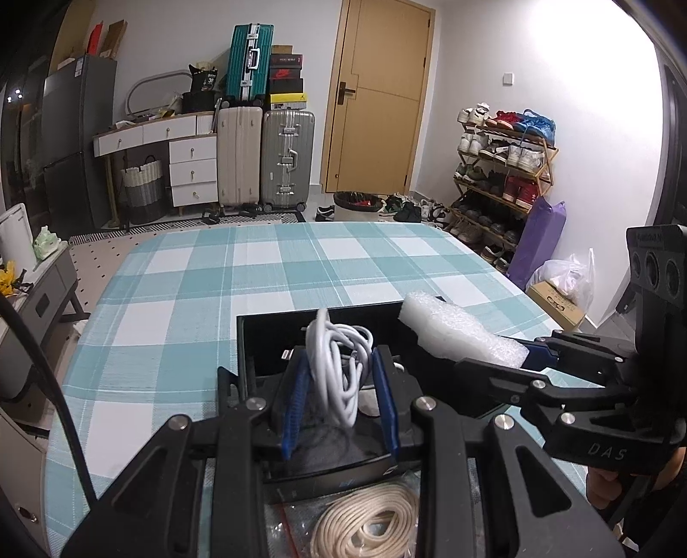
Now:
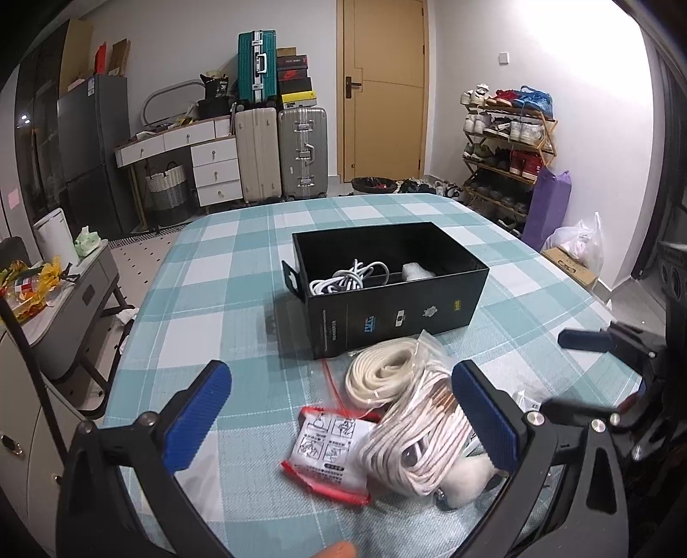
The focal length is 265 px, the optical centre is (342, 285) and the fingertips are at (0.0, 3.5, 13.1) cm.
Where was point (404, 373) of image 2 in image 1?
[391, 545]
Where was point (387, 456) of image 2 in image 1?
out of view
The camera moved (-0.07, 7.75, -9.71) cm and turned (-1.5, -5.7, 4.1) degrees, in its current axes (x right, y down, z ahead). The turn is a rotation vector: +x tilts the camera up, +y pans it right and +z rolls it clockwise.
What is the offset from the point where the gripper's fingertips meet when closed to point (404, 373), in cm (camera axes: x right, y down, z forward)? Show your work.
In image 1: (391, 545)
Lens distortion: too large to triangulate
Estimated depth: about 19.0 cm
Right of the camera: about 4.8 cm
Down from the camera: about 6.7 cm
Offset = (right, down, depth) - fingertips = (4.8, 6.7, 19.0) - (0.0, 3.5, 13.1) = (4.8, 3.2, 5.9) cm
If I closed now, would that point be between the fingertips? no
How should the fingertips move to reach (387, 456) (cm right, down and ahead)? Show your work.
In image 1: out of view, so can't triangulate
Estimated depth: about 12.5 cm
Right of the camera: about 2.5 cm
Down from the camera: about 9.6 cm
Offset = (right, down, depth) - fingertips = (2.5, 9.6, 12.5) - (0.0, 3.5, 13.1) = (2.5, 6.1, -0.6) cm
If I closed now, would that point be between the fingertips? no
